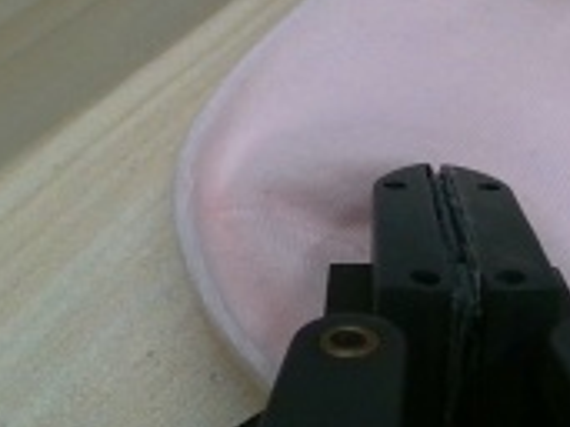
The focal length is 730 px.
**Need depth of the surface at (141, 391) from the camera. Roughly is fine.**
approx. 4 inches

**Is it more than 3 inches from the camera to the surface at (55, 195)? (yes/no)**
yes

**depth of the surface at (285, 168)
Roughly is fine.**
approx. 4 inches

**Please report the distance between the lens and the surface at (188, 75). Roughly is fine.**
approx. 5 inches

**Say the depth of the surface at (341, 181). Roughly is fine.**
approx. 4 inches

**If I drew a straight line from the surface at (341, 181) to the surface at (188, 75), how long would it be? Roughly is fine.**
approx. 2 inches

